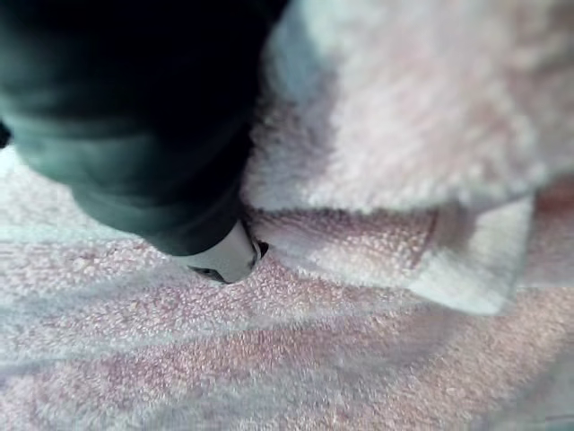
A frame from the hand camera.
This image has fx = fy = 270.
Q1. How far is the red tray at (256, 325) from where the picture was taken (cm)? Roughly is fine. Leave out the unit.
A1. No red tray visible

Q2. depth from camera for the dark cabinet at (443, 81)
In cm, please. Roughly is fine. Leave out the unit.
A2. Not in this picture

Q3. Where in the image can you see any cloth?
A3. (386, 144)

